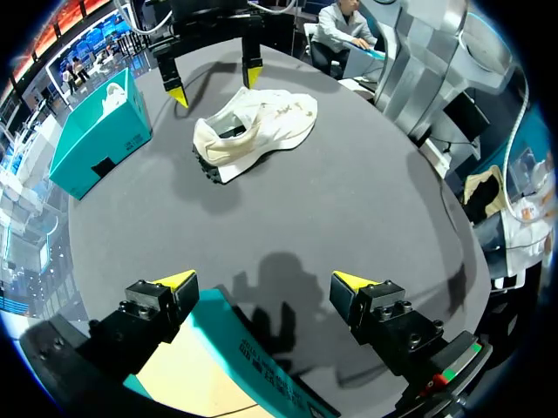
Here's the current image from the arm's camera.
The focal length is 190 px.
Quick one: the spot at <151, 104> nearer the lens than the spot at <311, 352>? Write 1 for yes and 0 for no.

0

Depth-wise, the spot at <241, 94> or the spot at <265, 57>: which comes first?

The spot at <241, 94>.

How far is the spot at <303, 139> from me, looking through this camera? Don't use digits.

Thirty-eight centimetres.

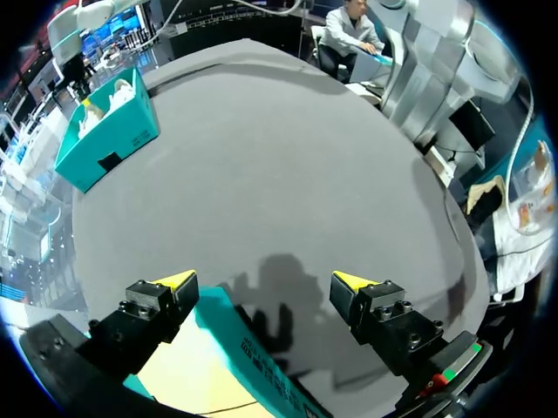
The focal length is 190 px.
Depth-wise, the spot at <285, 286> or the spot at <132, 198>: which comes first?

The spot at <285, 286>.

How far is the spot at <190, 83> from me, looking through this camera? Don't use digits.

Forty-nine centimetres.

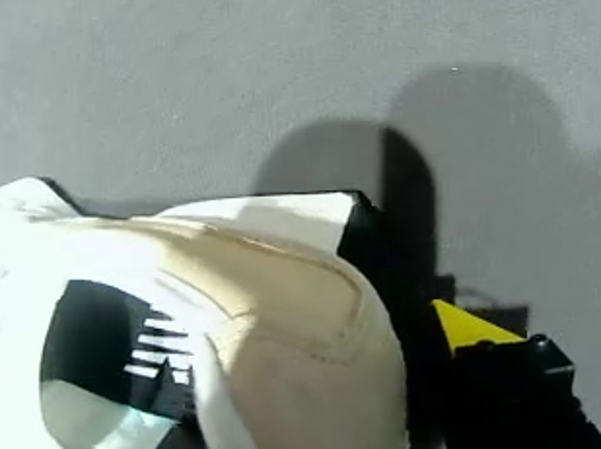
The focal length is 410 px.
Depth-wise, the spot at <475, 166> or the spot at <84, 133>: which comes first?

The spot at <475, 166>.

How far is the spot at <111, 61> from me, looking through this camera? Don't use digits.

Seventeen centimetres.

